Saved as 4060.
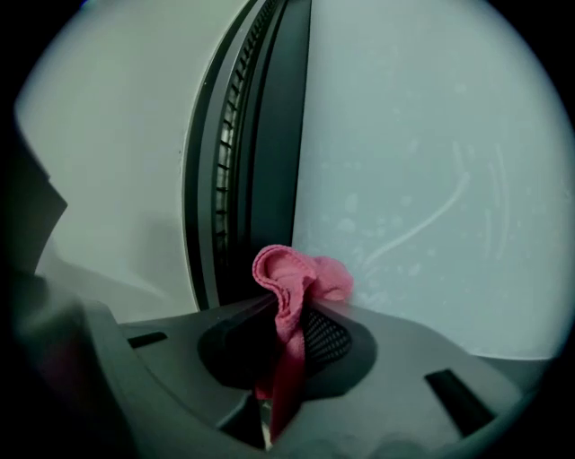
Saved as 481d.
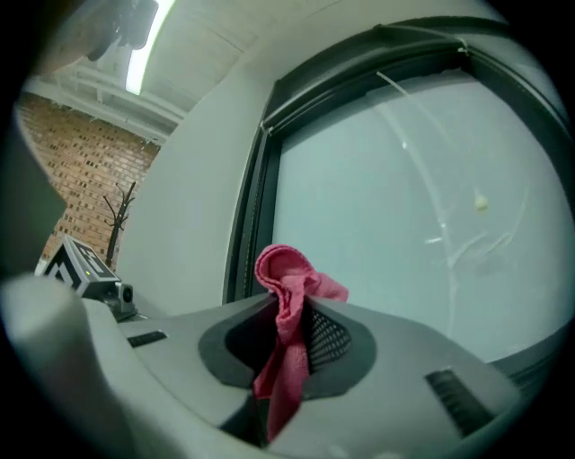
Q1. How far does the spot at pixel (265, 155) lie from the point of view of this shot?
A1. 44.2 cm

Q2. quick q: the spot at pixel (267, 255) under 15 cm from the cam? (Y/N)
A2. Y

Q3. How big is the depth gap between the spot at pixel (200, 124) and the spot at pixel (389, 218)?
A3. 15.8 cm

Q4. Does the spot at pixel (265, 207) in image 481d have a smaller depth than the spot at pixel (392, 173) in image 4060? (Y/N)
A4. N

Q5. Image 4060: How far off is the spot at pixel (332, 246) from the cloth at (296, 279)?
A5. 4.6 cm

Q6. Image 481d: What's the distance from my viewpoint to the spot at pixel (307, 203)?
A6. 35.6 cm

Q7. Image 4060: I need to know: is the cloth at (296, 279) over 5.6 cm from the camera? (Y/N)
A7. Y

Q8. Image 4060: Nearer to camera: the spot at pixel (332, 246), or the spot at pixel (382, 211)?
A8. The spot at pixel (382, 211)

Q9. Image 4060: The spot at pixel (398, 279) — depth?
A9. 8.6 cm

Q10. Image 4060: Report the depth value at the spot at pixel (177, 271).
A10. 14.8 cm

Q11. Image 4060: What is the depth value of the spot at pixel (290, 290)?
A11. 9.4 cm

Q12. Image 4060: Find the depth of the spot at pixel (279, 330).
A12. 8.4 cm

